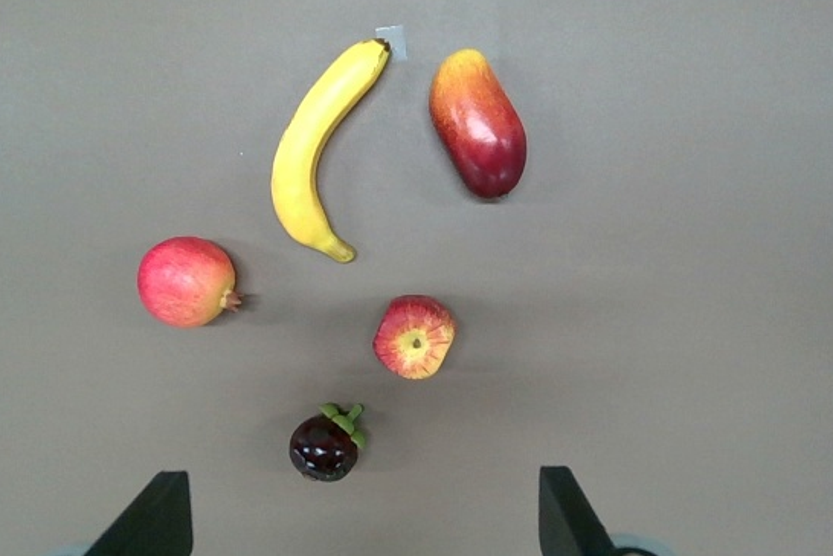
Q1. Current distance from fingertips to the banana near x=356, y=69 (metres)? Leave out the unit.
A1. 0.380

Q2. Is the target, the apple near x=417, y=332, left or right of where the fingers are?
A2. right

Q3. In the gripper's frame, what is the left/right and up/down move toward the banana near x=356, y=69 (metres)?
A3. left: 0.030 and up: 0.187

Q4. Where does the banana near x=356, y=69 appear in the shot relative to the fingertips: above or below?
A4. above

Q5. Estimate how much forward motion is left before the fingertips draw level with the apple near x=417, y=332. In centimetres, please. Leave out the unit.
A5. 32.1

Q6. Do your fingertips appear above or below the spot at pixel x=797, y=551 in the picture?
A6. above

